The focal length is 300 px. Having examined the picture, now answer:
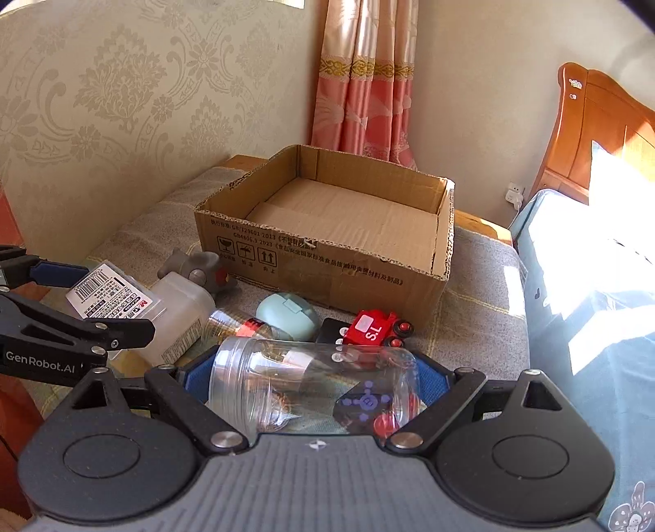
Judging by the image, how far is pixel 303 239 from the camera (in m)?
0.261

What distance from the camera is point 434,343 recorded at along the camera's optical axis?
0.283 m

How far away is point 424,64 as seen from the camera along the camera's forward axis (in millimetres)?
1039

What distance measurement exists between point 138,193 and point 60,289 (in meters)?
0.194

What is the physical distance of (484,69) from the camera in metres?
0.946

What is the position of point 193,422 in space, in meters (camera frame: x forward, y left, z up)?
(0.061, 0.028, -0.033)

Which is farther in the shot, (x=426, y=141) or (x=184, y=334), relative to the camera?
(x=426, y=141)

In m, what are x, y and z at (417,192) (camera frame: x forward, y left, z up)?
(0.437, -0.154, 0.134)

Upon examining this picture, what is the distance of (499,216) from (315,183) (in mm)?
1306

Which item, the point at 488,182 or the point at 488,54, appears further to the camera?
the point at 488,182

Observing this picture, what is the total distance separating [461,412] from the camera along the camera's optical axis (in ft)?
0.216

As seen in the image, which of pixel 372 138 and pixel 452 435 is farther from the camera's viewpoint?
pixel 372 138

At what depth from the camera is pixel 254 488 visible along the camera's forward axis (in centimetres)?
4.3

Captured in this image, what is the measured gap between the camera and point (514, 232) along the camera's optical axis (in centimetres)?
114.6

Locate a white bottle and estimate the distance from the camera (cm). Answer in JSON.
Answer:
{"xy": [180, 311], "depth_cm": 24.4}

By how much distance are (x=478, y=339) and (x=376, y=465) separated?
11.39 inches

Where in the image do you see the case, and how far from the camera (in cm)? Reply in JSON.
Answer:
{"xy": [111, 295], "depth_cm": 17.7}

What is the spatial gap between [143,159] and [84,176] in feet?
0.362

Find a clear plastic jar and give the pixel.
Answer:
(287,381)

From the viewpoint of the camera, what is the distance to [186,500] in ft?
0.122
